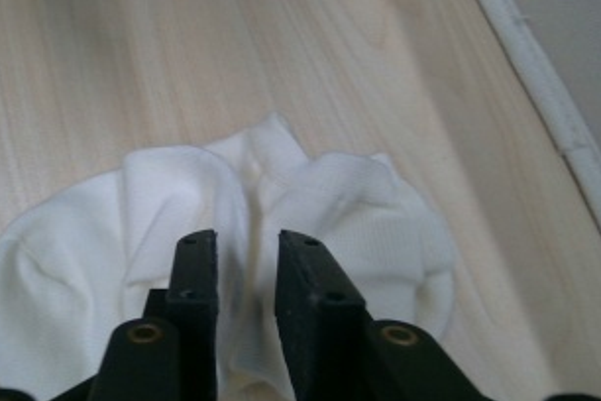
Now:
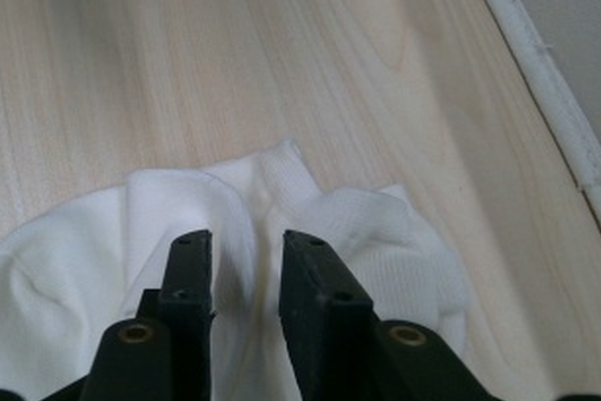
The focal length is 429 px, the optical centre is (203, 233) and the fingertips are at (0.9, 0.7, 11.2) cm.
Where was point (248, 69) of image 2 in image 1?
[236, 53]
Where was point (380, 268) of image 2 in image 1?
[367, 230]
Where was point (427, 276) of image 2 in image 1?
[412, 236]
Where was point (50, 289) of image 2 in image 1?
[55, 271]
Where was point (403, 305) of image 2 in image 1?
[390, 264]
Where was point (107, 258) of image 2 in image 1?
[107, 237]
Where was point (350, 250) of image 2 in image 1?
[339, 212]
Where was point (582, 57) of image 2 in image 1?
[557, 26]
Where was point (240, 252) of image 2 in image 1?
[232, 223]
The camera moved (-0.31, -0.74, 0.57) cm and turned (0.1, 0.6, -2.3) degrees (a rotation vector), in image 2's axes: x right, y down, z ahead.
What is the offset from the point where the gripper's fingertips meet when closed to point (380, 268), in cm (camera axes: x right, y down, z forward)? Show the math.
Match in image 1: (367, 230)
Lens distortion: small
Corrected for the turn = (367, 230) rotated by (-0.1, -0.6, 2.3) degrees = (362, 237)
Disparity in y = 237 - 268 = -31 px
Pixels from centre = 237 - 233 = 4 px
Depth = (focal length · move down - pixels from centre · move ahead) / disparity = (429 · (-0.74) - 4 · 0.57) / (-31) = (-317.46 - 2.28) / (-31) = -319.74 / (-31) = 10.3 cm
Right of the camera = (x - centre x) · depth / focal length = (380 - 203) · 10.3 / 429 = 4.2 cm
Down from the camera = (y - centre y) · depth / focal length = (268 - 233) · 10.3 / 429 = 0.8 cm
Offset = (right, down, depth) - fingertips = (4.2, 0.8, 10.3) - (0.9, 0.7, 11.2) = (3.3, 0.1, -0.9) cm
Between the fingers? maybe
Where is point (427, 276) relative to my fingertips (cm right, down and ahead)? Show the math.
Match in image 1: (412, 236)
Lens distortion: small
Corrected for the turn = (412, 236) rotated by (-0.1, -0.6, 2.3) degrees = (406, 245)
Disparity in y = 245 - 276 = -31 px
Pixels from centre = 245 - 233 = 12 px
Depth = (focal length · move down - pixels from centre · move ahead) / disparity = (429 · (-0.74) - 12 · 0.57) / (-31) = (-317.46 - 6.84) / (-31) = -324.3 / (-31) = 10.5 cm
Right of the camera = (x - centre x) · depth / focal length = (427 - 203) · 10.5 / 429 = 5.5 cm
Down from the camera = (y - centre y) · depth / focal length = (276 - 233) · 10.5 / 429 = 1.1 cm
Offset = (right, down, depth) - fingertips = (5.5, 1.1, 10.5) - (0.9, 0.7, 11.2) = (4.6, 0.4, -0.7) cm
Between the fingers? maybe
